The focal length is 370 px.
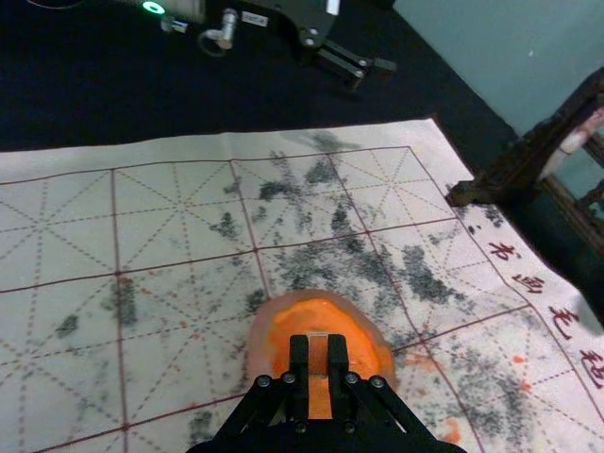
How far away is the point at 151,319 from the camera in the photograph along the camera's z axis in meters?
0.241

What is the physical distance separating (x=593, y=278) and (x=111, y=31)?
56.1cm

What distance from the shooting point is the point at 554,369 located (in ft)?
0.851

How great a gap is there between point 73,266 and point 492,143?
1.432ft

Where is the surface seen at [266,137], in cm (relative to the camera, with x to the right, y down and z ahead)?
(-3.3, -8.8, 36.8)

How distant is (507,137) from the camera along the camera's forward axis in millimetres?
443

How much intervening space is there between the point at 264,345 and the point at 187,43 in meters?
0.378

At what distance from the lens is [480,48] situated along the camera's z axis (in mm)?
485

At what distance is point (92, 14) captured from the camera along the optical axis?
44.3 cm

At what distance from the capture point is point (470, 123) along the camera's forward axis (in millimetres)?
449

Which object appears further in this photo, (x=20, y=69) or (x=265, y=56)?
(x=265, y=56)

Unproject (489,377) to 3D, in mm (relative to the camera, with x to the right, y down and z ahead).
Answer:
(128, 102, 249)

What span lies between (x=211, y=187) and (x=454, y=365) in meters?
0.230

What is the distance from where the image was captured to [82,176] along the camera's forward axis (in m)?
0.300

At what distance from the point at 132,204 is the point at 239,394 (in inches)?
6.58

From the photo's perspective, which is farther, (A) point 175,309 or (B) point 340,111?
(B) point 340,111

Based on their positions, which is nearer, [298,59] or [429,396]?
[429,396]

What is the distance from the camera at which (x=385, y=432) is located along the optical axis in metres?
0.099

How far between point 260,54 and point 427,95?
0.714ft

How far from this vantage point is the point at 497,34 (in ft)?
1.515

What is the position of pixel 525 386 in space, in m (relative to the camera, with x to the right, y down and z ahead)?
(0.153, 0.108, 0.249)

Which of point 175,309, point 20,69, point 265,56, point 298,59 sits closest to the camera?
point 175,309

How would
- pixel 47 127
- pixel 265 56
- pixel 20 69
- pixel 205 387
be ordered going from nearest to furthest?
1. pixel 205 387
2. pixel 47 127
3. pixel 20 69
4. pixel 265 56
